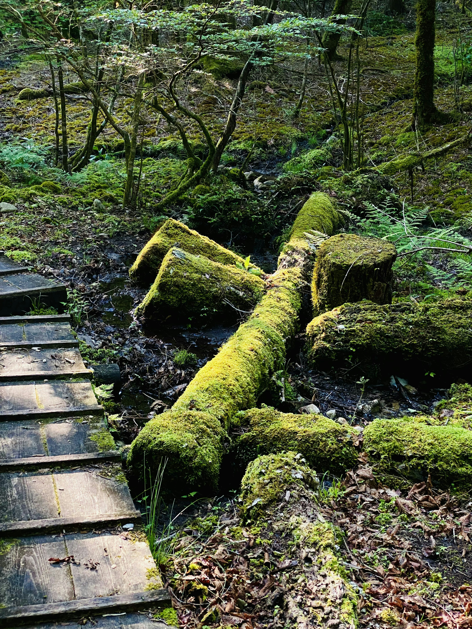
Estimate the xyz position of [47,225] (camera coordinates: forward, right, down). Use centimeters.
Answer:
(858, -341, -161)

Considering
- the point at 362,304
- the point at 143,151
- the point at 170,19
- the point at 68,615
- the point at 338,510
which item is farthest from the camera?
the point at 143,151

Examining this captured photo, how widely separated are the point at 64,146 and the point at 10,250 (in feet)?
14.8

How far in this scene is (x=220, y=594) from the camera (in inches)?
98.9

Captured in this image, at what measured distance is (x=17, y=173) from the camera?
10.5 m

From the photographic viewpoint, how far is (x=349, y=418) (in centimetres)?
466

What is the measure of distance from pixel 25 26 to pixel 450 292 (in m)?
8.89

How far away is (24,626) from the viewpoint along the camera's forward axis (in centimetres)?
188

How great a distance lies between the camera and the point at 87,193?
10.5 m

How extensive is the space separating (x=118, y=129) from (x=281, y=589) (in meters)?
9.46

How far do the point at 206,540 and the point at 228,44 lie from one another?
8432 mm

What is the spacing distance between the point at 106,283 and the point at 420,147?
8.30 m

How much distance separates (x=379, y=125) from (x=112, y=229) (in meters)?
8.89

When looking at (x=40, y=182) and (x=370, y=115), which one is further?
(x=370, y=115)

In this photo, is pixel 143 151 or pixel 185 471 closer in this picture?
pixel 185 471

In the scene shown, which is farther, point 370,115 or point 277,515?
point 370,115

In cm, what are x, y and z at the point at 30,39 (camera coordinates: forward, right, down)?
(870, -378, -505)

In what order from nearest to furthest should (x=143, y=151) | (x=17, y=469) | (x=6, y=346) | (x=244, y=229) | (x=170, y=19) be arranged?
(x=17, y=469)
(x=6, y=346)
(x=170, y=19)
(x=244, y=229)
(x=143, y=151)

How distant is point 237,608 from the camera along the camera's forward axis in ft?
7.94

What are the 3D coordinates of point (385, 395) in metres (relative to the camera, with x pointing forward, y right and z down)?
(5.08, 1.61, 0.87)

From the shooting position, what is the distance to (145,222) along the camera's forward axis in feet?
30.8

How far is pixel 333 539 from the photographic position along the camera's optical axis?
2621 millimetres

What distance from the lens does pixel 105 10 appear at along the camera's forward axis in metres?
8.46
